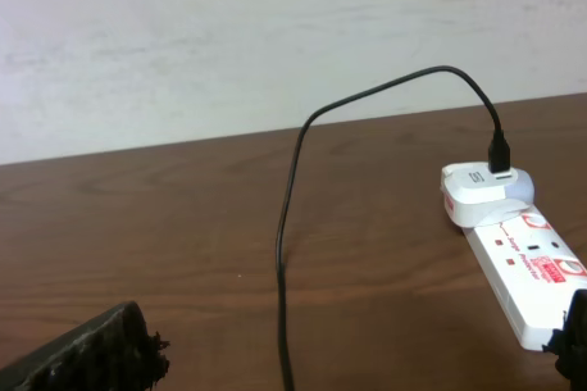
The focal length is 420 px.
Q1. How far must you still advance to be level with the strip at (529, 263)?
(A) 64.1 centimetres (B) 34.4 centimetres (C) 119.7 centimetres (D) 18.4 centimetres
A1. D

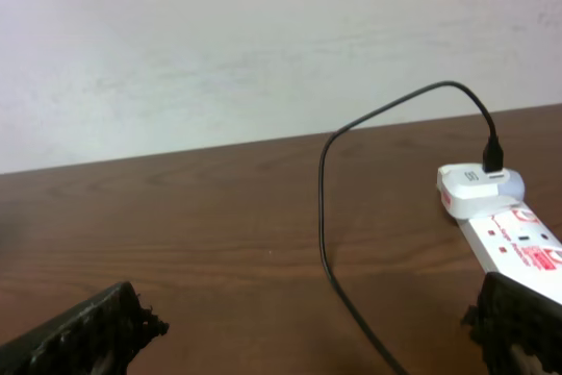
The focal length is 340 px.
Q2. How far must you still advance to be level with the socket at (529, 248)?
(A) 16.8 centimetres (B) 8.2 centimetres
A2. A

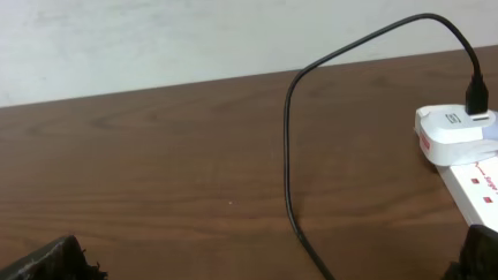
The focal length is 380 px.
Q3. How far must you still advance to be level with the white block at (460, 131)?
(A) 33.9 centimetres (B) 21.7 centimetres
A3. B

